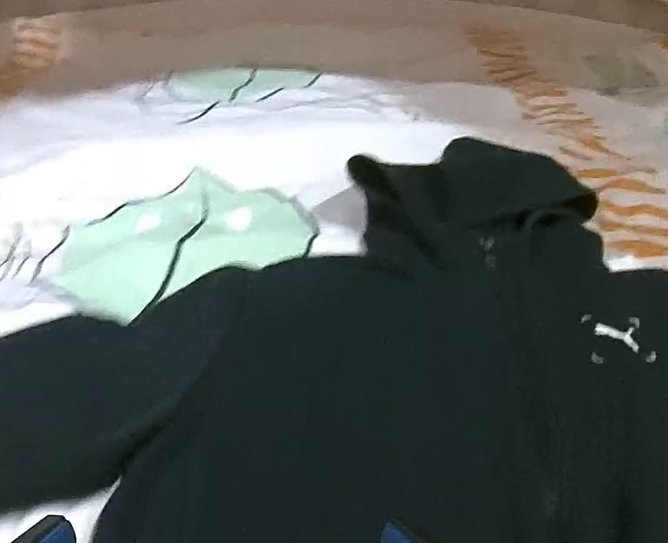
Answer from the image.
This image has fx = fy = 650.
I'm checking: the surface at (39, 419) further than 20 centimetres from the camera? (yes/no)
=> Yes
